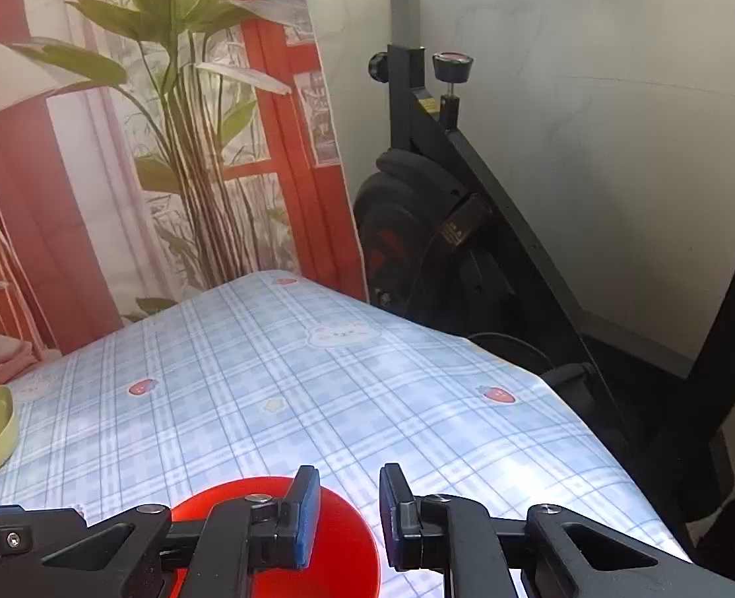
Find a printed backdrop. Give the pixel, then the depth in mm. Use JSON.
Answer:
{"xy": [107, 129], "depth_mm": 573}

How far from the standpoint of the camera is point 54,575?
0.177 ft

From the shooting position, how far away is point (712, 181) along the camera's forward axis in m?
0.582

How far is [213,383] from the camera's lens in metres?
0.401

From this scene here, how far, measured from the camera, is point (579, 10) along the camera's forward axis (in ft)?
2.200

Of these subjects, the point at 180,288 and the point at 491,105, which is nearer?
the point at 180,288

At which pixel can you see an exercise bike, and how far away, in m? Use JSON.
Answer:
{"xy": [471, 228], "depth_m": 0.668}

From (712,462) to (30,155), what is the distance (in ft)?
3.024

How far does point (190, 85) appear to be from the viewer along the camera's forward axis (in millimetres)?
605

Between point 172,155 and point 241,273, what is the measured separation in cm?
20.9

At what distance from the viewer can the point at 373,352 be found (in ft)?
1.337

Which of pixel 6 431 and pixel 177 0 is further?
pixel 177 0

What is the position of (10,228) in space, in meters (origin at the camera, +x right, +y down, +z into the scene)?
(-0.485, -0.114, 0.545)

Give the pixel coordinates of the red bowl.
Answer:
(332,558)

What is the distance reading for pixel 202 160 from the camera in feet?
2.132

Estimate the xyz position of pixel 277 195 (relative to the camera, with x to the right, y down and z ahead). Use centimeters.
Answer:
(-13.1, -15.4, 71.2)

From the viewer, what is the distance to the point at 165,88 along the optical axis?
59.0cm

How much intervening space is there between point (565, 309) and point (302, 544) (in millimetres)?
562

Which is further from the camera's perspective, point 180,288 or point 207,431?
point 180,288

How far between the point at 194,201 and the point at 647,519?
651 millimetres
